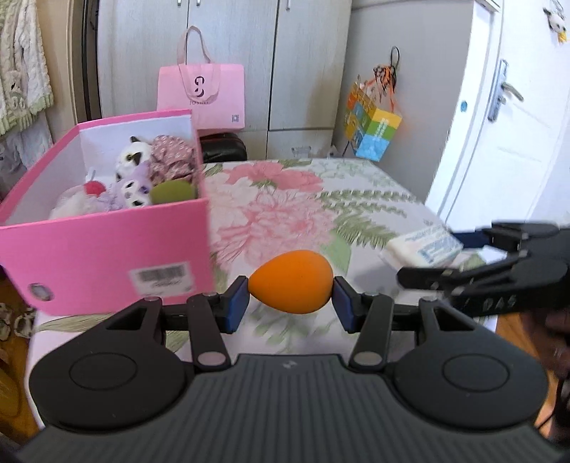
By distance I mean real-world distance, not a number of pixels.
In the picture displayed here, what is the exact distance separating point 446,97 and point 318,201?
1.887ft

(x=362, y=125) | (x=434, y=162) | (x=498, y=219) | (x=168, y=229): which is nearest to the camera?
(x=168, y=229)

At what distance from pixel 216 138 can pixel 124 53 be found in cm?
50.8

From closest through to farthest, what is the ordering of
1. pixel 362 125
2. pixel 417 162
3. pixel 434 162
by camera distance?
pixel 434 162
pixel 417 162
pixel 362 125

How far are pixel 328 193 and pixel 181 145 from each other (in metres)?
0.235

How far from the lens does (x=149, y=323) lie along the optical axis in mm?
75

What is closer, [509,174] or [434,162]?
[434,162]

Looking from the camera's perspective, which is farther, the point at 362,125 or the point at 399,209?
the point at 362,125

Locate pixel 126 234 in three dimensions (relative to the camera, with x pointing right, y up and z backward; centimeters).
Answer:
(-11.2, -1.0, -16.1)

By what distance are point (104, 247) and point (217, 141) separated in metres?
0.813

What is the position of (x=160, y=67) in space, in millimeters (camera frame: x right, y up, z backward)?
(-475, 567, -789)

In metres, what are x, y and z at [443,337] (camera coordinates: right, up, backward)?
(0.045, -0.034, -0.062)

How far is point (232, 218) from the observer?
1.127 ft

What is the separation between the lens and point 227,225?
33.1 centimetres

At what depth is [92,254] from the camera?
158 millimetres

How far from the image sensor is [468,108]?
59.8 centimetres

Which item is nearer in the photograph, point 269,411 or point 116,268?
point 269,411

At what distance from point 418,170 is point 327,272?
78.3 cm

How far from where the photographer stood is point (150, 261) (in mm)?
181

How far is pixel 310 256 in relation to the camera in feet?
0.475

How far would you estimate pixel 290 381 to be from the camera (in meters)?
0.053

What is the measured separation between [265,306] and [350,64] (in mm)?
1189

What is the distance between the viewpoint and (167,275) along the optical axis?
0.196 metres
